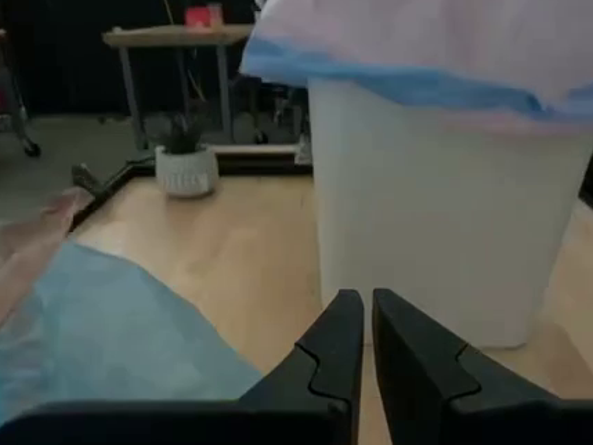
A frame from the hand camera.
Estimate the real-world distance between the spot at pixel x=483, y=199 and the spot at pixel x=397, y=405.
[A] 24.5cm
[B] 41.2cm
[C] 69.1cm
[D] 116.1cm
Answer: A
Tell me the distance between the camera and the spot at pixel x=249, y=129.
[A] 160.7cm
[B] 248.3cm
[C] 383.6cm
Answer: C
how far behind the spot at pixel x=567, y=350, depth-wise, is the spot at pixel x=96, y=137?
[A] 373.0cm
[B] 85.1cm
[C] 139.3cm
[D] 227.9cm
Answer: A
Tell me how far it is between the spot at pixel x=242, y=301 and the spot at pixel x=96, y=137.
[A] 409.8cm
[B] 215.6cm
[C] 778.8cm
[D] 113.5cm
Answer: A
Estimate the camera's range to the spot at pixel x=516, y=270.
[A] 32.4cm
[B] 21.7cm
[C] 71.7cm
[D] 48.2cm
Answer: A
